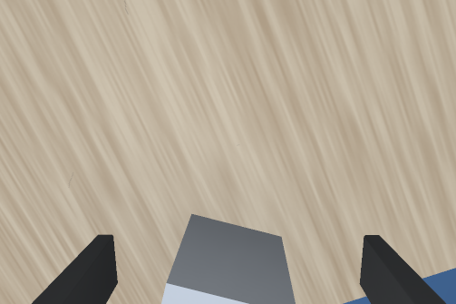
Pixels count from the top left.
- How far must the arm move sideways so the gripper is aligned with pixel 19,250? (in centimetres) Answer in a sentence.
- Compared with the fingertips, pixel 19,250 sits off to the side by 7.9 centimetres left.
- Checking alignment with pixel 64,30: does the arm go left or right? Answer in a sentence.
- Horizontally, pixel 64,30 is offset from the gripper to the left.
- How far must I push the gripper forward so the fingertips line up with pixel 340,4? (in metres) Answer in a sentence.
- Depth-wise, along the approach, pixel 340,4 lies in front of the fingers by 0.014 metres.
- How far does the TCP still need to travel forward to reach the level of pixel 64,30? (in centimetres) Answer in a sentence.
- The fingertips would draw even with pixel 64,30 after a forward move of 1.6 centimetres.
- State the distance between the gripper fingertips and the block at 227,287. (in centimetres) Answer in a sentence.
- The distance separating the block at 227,287 from the fingertips is 1.4 centimetres.
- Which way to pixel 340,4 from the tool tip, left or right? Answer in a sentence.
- Horizontally, pixel 340,4 is offset from the gripper to the right.
